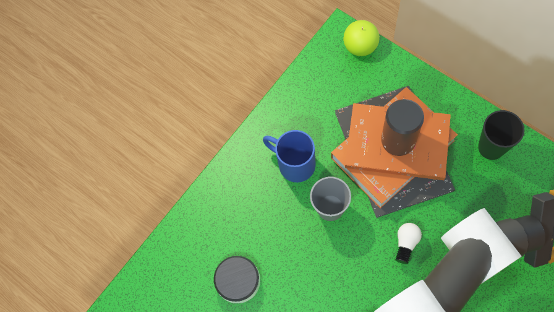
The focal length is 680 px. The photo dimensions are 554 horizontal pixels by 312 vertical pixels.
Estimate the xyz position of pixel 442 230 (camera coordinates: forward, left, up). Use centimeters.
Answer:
(129.6, -31.5, -14.2)

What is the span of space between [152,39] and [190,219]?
1.03 metres

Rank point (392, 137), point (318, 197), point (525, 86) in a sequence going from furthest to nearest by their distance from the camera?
point (525, 86) > point (318, 197) > point (392, 137)

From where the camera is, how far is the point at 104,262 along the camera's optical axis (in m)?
1.97

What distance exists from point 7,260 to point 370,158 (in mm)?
1236

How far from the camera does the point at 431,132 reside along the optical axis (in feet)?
4.25

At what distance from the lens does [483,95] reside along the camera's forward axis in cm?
205.9

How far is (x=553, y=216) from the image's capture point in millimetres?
1149

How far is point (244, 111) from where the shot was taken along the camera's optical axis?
2.10 metres

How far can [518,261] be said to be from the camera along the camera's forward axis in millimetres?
1267

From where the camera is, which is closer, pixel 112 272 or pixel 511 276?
pixel 511 276

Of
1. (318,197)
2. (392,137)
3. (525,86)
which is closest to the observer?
(392,137)

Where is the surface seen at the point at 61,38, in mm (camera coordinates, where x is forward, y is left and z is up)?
(2231, 707, 384)

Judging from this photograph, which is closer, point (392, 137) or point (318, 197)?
point (392, 137)

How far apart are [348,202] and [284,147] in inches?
7.12

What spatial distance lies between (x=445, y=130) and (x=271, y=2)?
3.554 feet

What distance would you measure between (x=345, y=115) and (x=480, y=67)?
0.74 meters

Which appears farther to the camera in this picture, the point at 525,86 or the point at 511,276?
the point at 525,86

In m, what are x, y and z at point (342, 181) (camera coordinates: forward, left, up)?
(1.256, -0.122, -0.047)

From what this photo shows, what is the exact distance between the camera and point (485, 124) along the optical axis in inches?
50.11

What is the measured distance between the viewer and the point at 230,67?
2151 mm

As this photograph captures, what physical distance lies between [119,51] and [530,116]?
128.6 centimetres

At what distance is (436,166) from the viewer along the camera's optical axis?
1.27 meters
